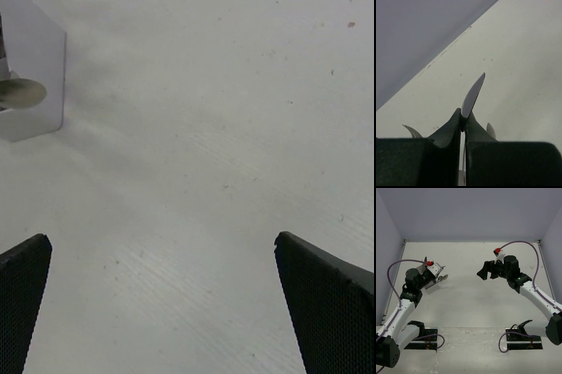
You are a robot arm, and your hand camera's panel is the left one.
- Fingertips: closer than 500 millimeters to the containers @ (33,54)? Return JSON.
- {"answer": true}
